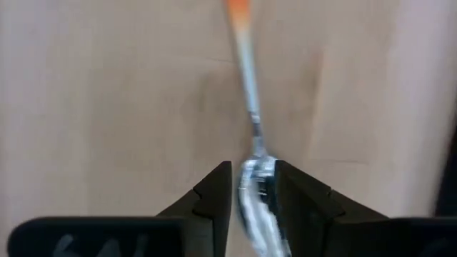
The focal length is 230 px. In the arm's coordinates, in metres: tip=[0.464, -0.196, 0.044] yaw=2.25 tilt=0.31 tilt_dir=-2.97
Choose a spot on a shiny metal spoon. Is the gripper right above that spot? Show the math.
Shiny metal spoon: at (255, 192)
Spot straight below the gripper: (235, 151)
Offset right in the picture ≈ 0.011 m
Offset up in the picture ≈ -0.025 m
Picture right, in the arm's axes = (cos(yaw), sin(yaw)) = (cos(2.25), sin(2.25)) = (-0.628, 0.778)
Picture up, in the arm's axes = (-sin(yaw), cos(yaw)) = (-0.778, -0.628)
Move = offset right × picture right + offset up × picture up = 0.011 × (-0.628, 0.778) + (-0.025) × (-0.778, -0.628) = (0.013, 0.024) m
Target = tip + move = (0.464, -0.196) + (0.013, 0.024) = (0.477, -0.172) m
Distance to move = √(0.013² + 0.024²) = 0.027 m
Lined up (within 0.02 m)? 0.027 ≥ 0.02, so no
